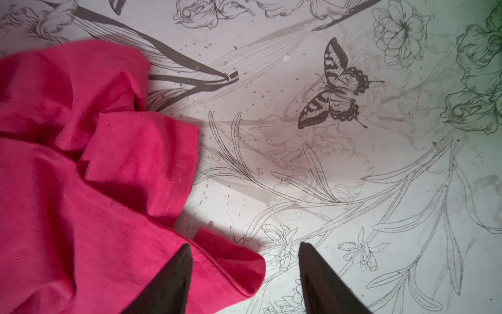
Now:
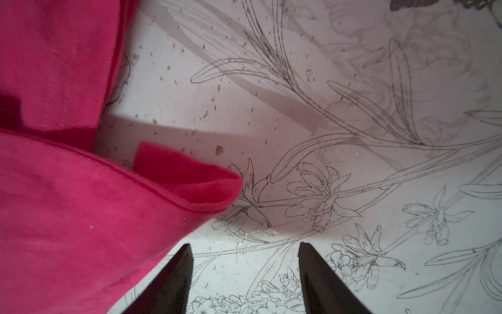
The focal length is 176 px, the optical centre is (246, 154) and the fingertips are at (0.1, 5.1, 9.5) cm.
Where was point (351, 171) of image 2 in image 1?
[297, 226]
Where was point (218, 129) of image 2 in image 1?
[209, 210]
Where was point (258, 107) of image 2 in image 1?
[232, 193]
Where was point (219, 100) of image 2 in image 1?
[208, 193]
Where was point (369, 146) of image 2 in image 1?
[305, 207]
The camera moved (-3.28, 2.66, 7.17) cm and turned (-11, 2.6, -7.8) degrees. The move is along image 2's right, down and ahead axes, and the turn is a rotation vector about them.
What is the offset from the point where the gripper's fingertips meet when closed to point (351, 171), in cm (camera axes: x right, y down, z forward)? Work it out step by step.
In image 1: (297, 226)
Lens distortion: small
With the camera's turn undone = (297, 226) rotated by (11, -2.6, 7.8) degrees = (278, 194)
Disparity in x = 278 − 351 = -73 px
Pixels from centre = 278 − 246 = 32 px
Depth = (focal length × move right − pixels from centre × move ahead) / disparity = (176 × (-3.28) − 32 × 7.17) / (-73) = (-577.28 − 229.44) / (-73) = -806.72 / (-73) = 11.1 cm
Right of the camera = (x − centre x) × depth / focal length = (351 − 246) × 11.1 / 176 = 6.6 cm
Down from the camera = (y − centre y) × depth / focal length = (171 − 154) × 11.1 / 176 = 1.1 cm
From the fingertips = (right, down, depth) − fingertips = (6.6, 1.1, 11.1) − (0.1, 5.1, 9.5) = (6.5, -4.0, 1.6) cm
If I closed now, would that point be between the fingertips? no
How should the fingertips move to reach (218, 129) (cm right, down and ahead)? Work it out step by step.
In image 1: (209, 210)
Lens distortion: small, but non-square pixels can throw off triangulation
Estimated depth ≈ 11.0 cm
Right of the camera ≈ -1.8 cm
Down from the camera ≈ -1.4 cm
From the fingertips = (right, down, depth) − fingertips = (-1.8, -1.4, 11.0) − (0.1, 5.1, 9.5) = (-1.9, -6.5, 1.5) cm
If I closed now, would that point be between the fingertips? no
